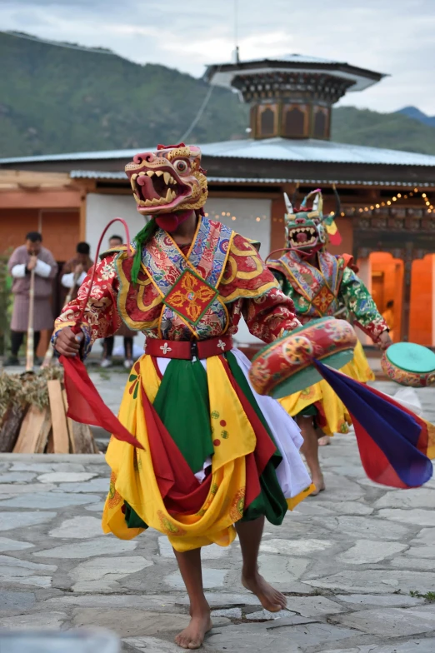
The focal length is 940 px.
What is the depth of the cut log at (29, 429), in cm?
695.7
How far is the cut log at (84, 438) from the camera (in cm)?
698.4
